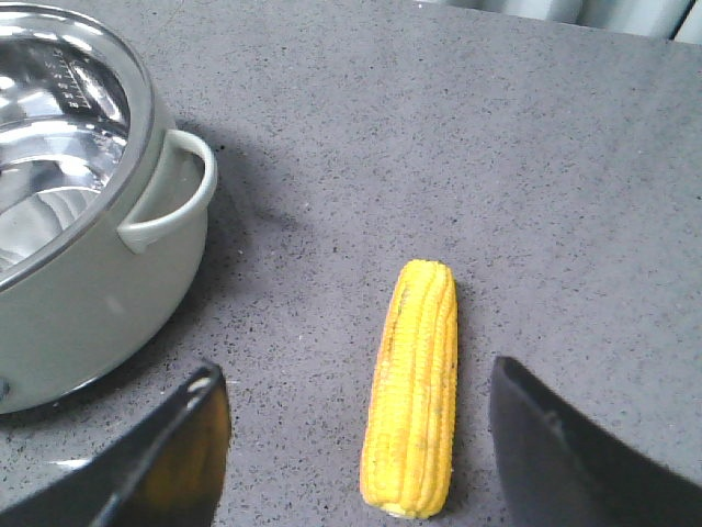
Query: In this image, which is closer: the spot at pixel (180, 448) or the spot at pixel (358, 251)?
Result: the spot at pixel (180, 448)
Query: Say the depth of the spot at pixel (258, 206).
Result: 44.0 cm
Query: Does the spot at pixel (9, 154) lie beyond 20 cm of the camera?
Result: yep
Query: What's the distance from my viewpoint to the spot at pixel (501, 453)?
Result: 10.7 cm
